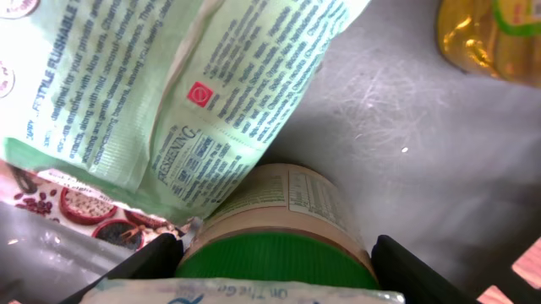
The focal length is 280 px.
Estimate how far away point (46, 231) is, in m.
0.152
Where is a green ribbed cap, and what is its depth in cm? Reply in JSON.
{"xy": [282, 257], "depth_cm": 6.9}
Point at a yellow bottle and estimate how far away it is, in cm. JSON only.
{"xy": [489, 29], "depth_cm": 8.4}
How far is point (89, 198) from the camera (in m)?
0.113
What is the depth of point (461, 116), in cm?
11.9
